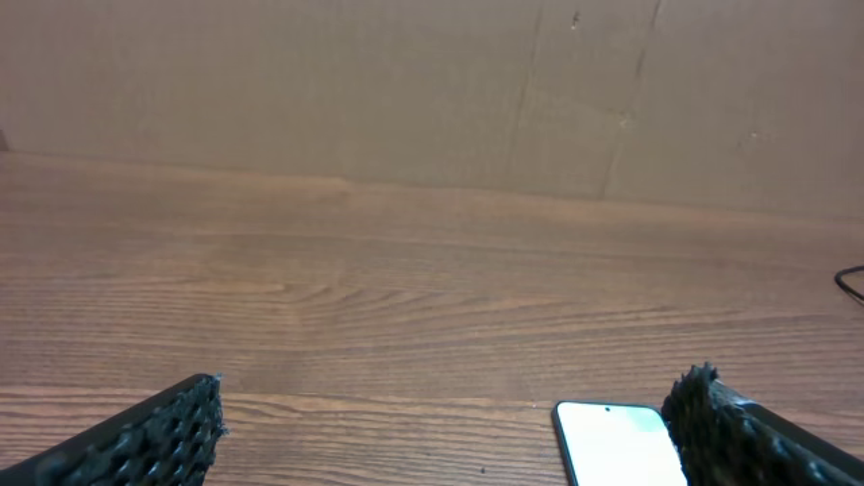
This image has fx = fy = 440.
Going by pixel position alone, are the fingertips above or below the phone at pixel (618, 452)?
In the image, the fingertips are above the phone at pixel (618, 452).
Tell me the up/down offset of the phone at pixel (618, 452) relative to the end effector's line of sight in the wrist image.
167 mm down in the wrist view.
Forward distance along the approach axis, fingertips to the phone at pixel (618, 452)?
Approximately 118 mm.
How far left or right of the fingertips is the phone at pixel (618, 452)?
Roughly 118 mm right for the phone at pixel (618, 452).
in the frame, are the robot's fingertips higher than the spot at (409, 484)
Yes.
